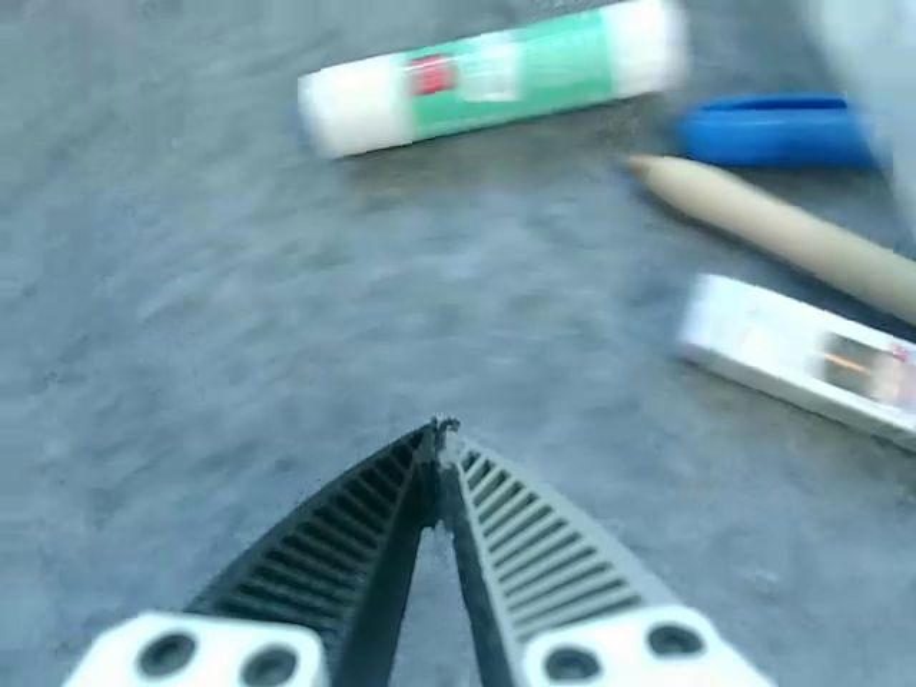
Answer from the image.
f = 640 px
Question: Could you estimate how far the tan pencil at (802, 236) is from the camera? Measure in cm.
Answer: ~14.3 cm.

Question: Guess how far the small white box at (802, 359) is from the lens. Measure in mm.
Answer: ~136 mm.

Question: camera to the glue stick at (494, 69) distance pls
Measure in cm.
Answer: ~15.2 cm.

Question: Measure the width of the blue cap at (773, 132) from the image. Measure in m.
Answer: ~0.016 m.

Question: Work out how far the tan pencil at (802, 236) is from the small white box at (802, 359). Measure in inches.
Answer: ~1.1 in.

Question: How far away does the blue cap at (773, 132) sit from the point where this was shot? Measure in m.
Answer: ~0.148 m.

